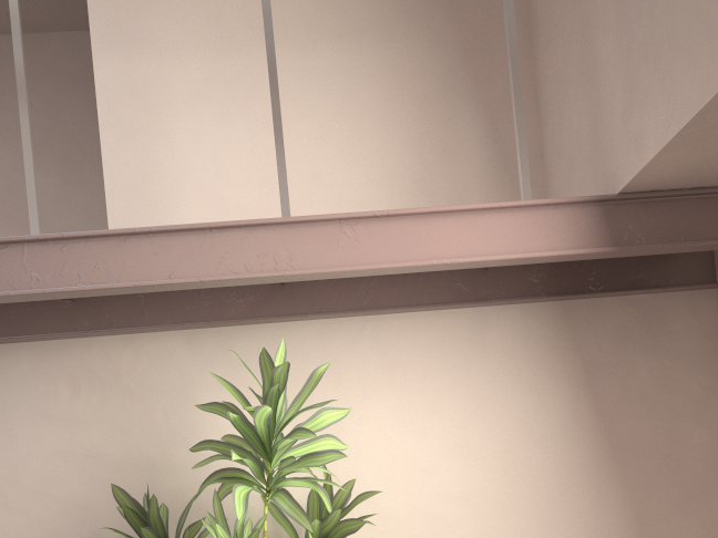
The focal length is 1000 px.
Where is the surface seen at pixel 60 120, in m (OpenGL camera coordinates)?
(-1.78, 0.85, -6.40)

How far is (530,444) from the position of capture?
4293 millimetres

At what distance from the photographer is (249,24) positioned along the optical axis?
188 inches

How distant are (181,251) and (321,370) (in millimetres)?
641

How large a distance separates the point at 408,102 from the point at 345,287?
0.90m

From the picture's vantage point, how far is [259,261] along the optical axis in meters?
3.67

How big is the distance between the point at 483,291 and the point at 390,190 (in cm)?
61

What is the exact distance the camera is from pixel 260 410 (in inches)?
135

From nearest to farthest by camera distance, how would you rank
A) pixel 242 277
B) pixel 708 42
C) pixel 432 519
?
pixel 708 42 < pixel 242 277 < pixel 432 519

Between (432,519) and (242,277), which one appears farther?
(432,519)

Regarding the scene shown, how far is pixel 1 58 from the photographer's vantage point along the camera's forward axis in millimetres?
6464

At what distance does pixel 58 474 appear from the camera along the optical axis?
4086 millimetres

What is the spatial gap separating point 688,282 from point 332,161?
5.36ft

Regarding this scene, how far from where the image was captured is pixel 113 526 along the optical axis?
13.3ft

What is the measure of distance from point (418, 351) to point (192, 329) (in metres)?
0.96

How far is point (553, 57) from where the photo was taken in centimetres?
456

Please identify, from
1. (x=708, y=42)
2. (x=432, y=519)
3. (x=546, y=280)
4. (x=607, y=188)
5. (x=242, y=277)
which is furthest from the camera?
(x=546, y=280)

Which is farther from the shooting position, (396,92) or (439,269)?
(396,92)

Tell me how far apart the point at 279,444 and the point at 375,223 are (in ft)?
2.82

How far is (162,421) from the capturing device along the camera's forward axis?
4184 millimetres

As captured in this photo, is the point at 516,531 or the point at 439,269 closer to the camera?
the point at 439,269

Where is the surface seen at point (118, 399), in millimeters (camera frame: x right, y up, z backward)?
(-1007, -528, -4193)

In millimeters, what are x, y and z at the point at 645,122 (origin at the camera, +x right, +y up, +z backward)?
(942, 462, -3566)
